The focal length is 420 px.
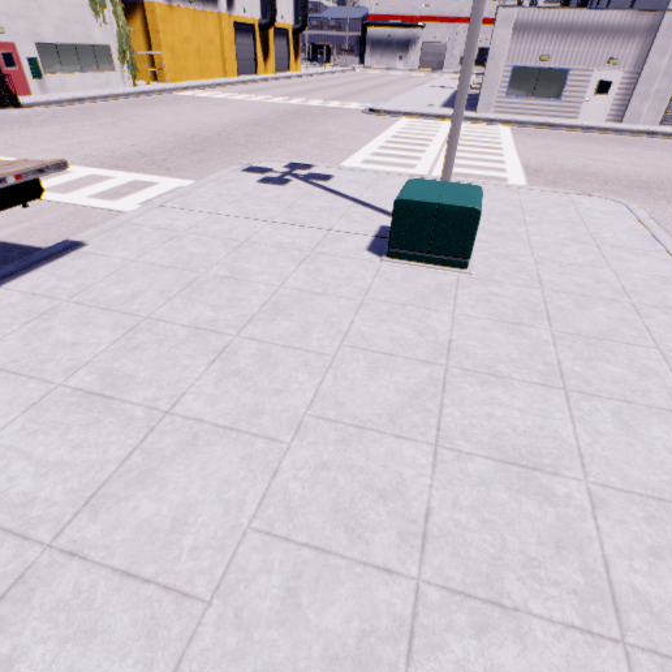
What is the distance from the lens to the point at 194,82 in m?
36.7

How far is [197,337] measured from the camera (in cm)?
499

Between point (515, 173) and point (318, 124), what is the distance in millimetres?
11310

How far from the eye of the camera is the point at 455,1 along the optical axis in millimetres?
84082

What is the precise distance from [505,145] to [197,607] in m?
20.8

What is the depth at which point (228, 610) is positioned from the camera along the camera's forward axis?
8.13ft

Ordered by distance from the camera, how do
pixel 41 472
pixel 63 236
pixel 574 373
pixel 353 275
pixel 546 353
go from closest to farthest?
pixel 41 472
pixel 574 373
pixel 546 353
pixel 353 275
pixel 63 236

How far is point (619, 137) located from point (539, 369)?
23666 mm

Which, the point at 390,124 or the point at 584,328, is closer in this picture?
the point at 584,328

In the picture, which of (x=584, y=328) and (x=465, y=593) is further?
(x=584, y=328)

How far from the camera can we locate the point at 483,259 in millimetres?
7337

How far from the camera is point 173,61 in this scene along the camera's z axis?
117 ft

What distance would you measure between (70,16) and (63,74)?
3.36m

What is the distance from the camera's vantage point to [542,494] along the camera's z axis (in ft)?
10.9

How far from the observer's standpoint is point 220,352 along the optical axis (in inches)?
188

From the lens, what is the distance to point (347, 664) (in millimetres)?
2264

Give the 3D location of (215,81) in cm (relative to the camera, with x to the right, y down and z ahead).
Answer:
(-1082, -2263, 3892)

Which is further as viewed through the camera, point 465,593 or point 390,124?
point 390,124

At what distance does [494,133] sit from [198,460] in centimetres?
2299

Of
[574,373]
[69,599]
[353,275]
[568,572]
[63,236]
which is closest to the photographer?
[69,599]

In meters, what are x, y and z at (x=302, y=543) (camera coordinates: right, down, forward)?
(-0.24, 1.48, 2.86)

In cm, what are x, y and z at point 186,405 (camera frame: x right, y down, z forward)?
(-146, 69, 401)

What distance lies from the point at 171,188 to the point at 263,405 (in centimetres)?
913
